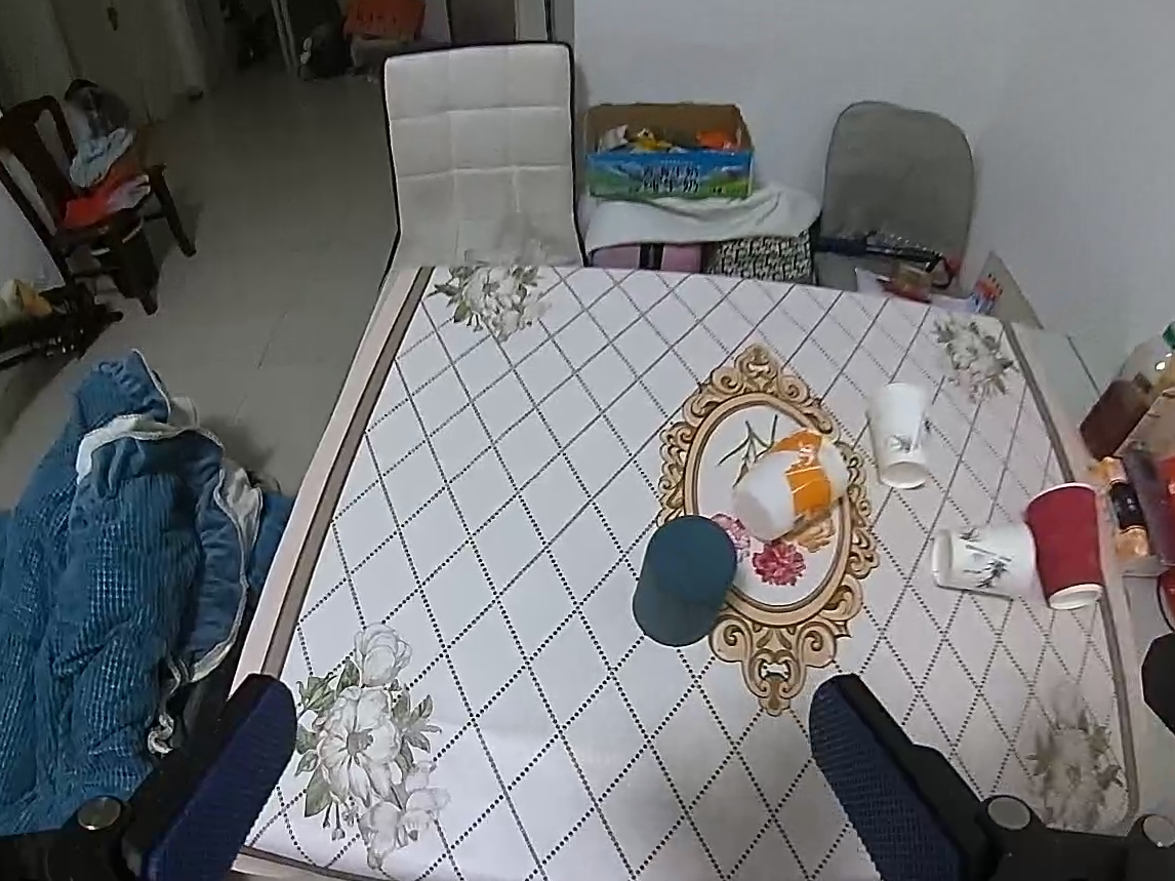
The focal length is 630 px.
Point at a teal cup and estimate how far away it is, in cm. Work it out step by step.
Pixel: (685, 578)
Edge pixels: (640, 569), (727, 593)
Apparent size = sqrt((727 - 640)^2 + (593 - 569)^2) = 90 px
Real size ≈ 6.3 cm
Depth = focal length * real size / apparent size = 630 * 6.3 / 90 = 44.1 cm
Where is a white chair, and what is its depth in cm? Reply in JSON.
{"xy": [480, 148], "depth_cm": 118.8}
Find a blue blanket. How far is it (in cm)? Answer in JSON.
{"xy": [65, 609], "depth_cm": 74.6}
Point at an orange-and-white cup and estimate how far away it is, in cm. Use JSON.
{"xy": [793, 483], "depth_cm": 49.3}
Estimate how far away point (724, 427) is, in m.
0.611
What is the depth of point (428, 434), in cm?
61.4
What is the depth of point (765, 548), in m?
0.535
